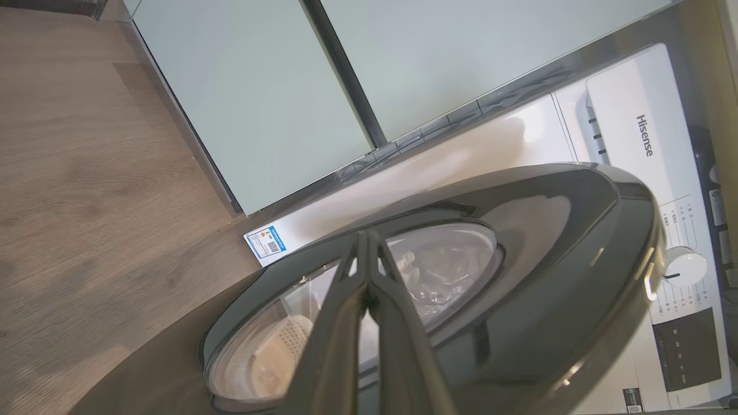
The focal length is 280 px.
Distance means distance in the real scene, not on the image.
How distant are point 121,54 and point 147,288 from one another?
0.526m

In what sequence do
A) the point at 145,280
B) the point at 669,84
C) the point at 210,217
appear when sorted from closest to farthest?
the point at 669,84 → the point at 145,280 → the point at 210,217

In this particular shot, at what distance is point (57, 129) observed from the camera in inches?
18.90

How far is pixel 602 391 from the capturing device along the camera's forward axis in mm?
477

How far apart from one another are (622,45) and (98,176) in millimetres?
831

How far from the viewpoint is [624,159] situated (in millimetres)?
356

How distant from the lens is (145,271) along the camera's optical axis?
52.3 cm

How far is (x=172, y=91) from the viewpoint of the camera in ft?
2.102

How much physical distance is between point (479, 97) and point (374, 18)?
0.614 ft

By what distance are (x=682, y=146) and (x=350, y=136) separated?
1.448ft

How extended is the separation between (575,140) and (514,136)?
75 millimetres

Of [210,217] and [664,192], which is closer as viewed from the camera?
[664,192]

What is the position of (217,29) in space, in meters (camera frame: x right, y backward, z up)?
(-0.271, -0.502, 0.305)

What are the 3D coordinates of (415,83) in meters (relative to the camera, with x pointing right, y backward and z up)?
(0.069, -0.415, 0.169)

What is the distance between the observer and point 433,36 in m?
0.387

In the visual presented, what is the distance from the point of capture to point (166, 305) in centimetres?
53.2

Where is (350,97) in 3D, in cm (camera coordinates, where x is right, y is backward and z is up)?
(-3.0, -45.7, 16.2)

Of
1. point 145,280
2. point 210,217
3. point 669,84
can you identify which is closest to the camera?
point 669,84

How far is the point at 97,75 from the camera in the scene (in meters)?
0.564

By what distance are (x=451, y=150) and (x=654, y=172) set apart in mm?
255

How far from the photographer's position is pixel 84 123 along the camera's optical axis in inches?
20.42

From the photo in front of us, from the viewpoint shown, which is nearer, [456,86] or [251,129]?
[456,86]

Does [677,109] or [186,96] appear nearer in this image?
[677,109]
